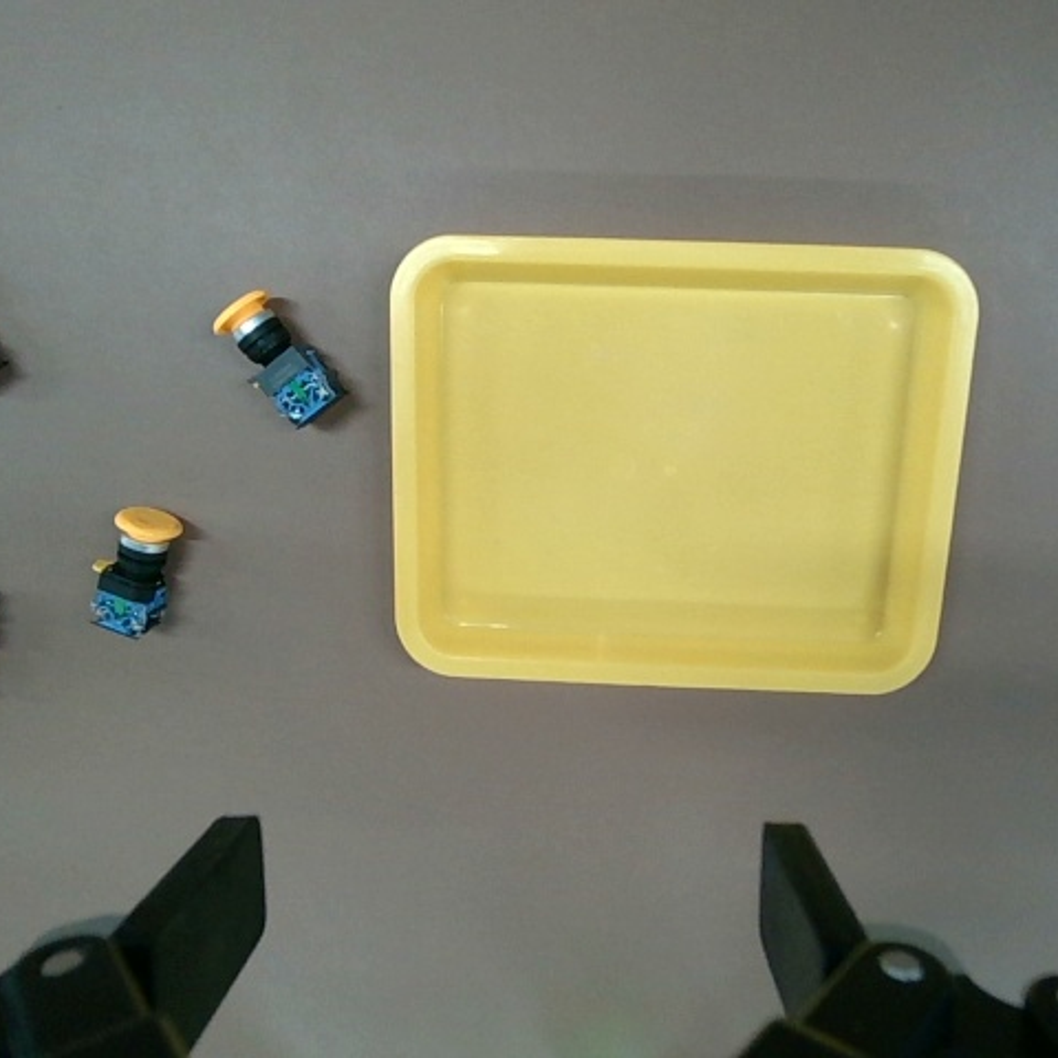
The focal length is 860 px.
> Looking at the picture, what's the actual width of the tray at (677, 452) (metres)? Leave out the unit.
0.331
